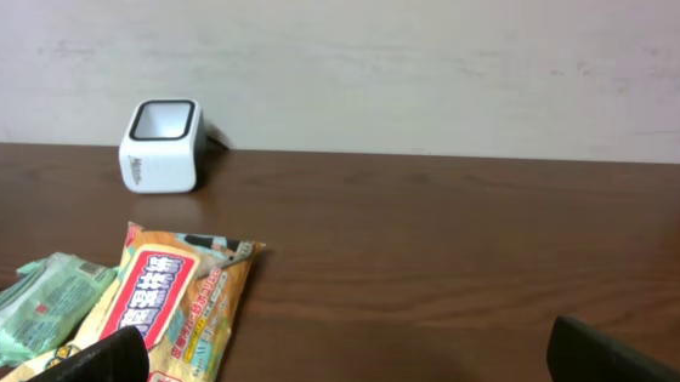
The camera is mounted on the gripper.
Straight-line range from the fingertips to the pale yellow snack bag at (171,295): 21.3 centimeters.
The lateral correction needed for the white barcode scanner at (164,140) is to the left.
Relative to the camera, the white barcode scanner at (164,140) sits at a depth of 46.8 centimeters.
